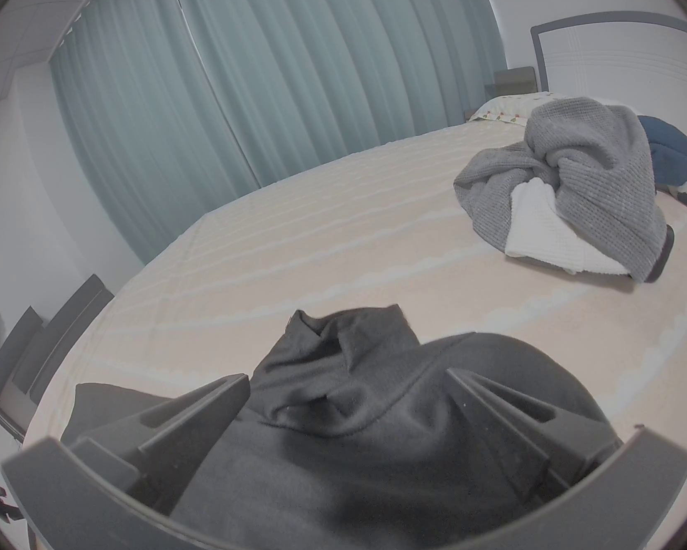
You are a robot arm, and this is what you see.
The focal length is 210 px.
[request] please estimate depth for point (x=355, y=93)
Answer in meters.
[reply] 0.940
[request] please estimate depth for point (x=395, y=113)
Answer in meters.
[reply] 1.000
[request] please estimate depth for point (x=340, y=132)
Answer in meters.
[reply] 1.076
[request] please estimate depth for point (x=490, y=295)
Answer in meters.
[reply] 0.139
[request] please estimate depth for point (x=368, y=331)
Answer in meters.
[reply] 0.122
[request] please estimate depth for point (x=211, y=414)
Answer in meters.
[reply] 0.062
